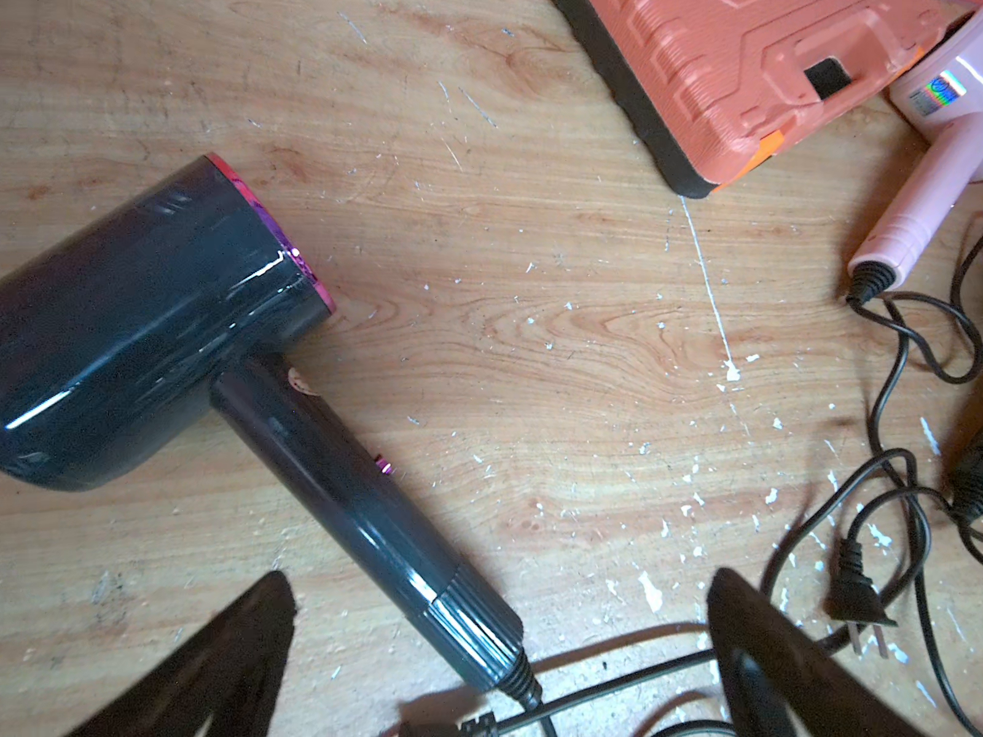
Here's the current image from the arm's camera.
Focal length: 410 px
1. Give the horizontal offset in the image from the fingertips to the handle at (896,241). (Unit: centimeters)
28.5 centimetres to the right.
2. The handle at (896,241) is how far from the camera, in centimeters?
~29.3 centimetres.
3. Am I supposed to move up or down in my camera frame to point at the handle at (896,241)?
Up.
